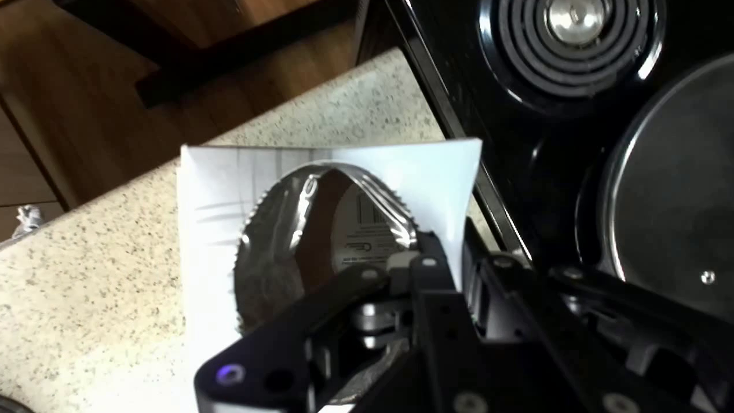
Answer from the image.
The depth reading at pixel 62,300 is 43.4 cm.
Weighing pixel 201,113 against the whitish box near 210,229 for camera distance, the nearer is the whitish box near 210,229.
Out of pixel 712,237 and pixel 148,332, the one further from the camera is pixel 148,332.
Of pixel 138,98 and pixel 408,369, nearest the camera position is pixel 408,369.
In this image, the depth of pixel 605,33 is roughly 39.7 cm.
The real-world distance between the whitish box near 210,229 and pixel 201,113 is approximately 120.0 cm.
